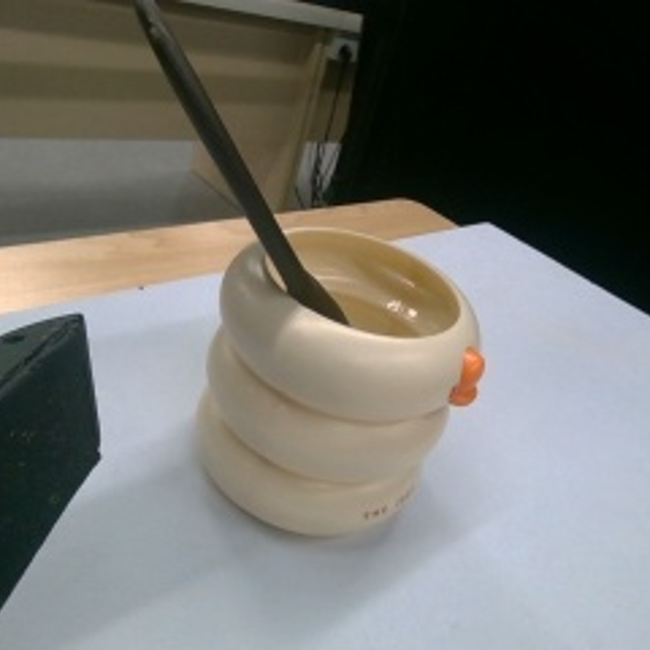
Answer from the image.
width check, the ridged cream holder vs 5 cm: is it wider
Yes.

